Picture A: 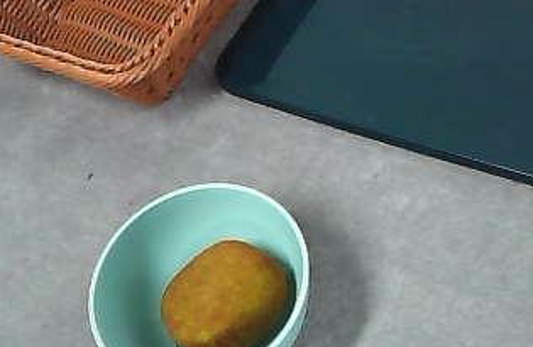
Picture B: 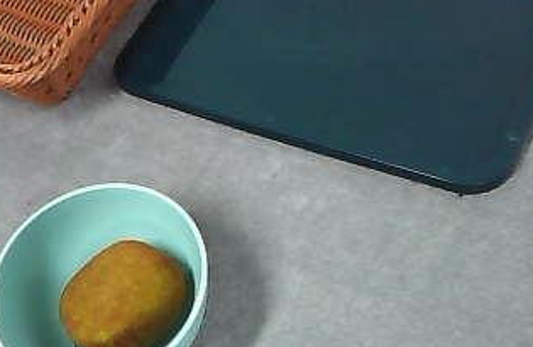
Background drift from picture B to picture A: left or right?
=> Right
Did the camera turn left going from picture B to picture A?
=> Yes
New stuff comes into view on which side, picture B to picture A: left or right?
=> Left
